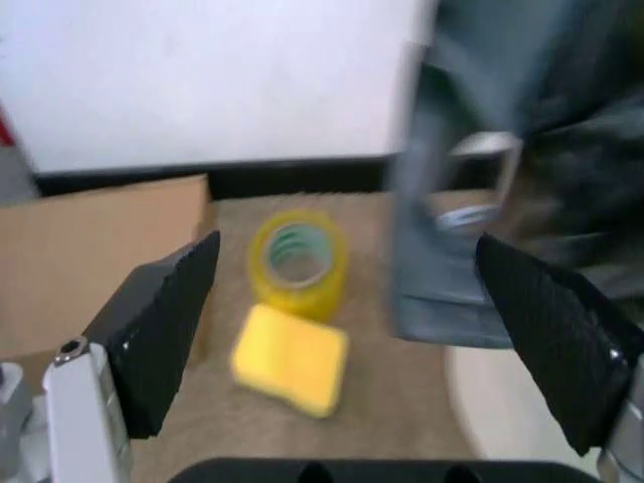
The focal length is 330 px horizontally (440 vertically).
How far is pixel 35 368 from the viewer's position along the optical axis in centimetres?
32.9

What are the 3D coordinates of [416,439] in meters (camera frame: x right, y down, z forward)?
(0.097, 0.150, 0.334)

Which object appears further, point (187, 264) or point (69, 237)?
point (69, 237)

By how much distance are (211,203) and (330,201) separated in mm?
192

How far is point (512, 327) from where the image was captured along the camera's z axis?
0.10 metres

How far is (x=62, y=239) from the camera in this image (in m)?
0.40

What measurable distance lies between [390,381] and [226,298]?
22.0cm

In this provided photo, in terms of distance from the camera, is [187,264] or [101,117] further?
[101,117]

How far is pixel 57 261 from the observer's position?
381mm

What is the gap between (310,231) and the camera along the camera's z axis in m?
0.44

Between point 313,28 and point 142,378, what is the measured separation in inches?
15.51

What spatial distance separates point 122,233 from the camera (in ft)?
1.33

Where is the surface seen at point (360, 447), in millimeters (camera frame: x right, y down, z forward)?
(40, 154, 330)

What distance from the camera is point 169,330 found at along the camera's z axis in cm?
8.9

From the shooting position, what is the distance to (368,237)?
48.4 cm

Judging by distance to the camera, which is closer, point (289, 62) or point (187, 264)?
point (187, 264)

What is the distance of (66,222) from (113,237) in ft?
0.23

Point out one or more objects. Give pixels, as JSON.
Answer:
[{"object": "bag", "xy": [508, 170]}]
